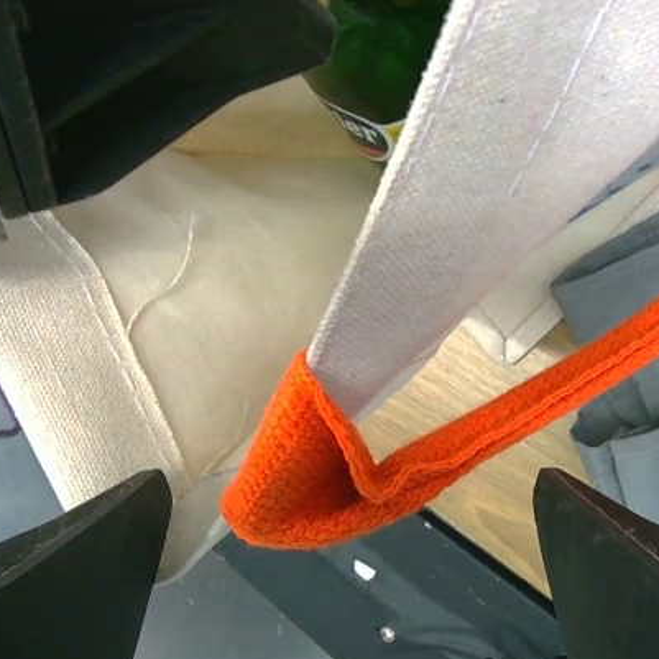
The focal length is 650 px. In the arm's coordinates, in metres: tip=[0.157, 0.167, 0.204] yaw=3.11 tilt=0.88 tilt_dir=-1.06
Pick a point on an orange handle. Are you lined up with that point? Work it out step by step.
Orange handle: pixel (321, 469)
Going straight down, the gripper lands at: (347, 483)
Gap right in the image ~ 0.016 m, after correcting for the viewing angle (in raw pixels, the point is left of the landing spot)
Gap up in the image ~ 0.012 m
Image right, in the arm's axes = (cos(yaw), sin(yaw)) = (cos(3.11), sin(3.11)) = (-1.000, 0.032)
Image up, in the arm's axes = (-sin(yaw), cos(yaw)) = (-0.032, -1.000)
Move = gap right * image right + gap up * image up = 0.016 * (-1.000, 0.032) + 0.012 * (-0.032, -1.000) = (-0.016, -0.011) m
Target = tip + move = (0.157, 0.167) + (-0.016, -0.011) = (0.141, 0.156) m
Distance to move = sqrt((-0.016)**2 + (-0.011)**2) = 0.019 m
Lined up (within 0.02 m)? 0.019 < 0.02, so yes
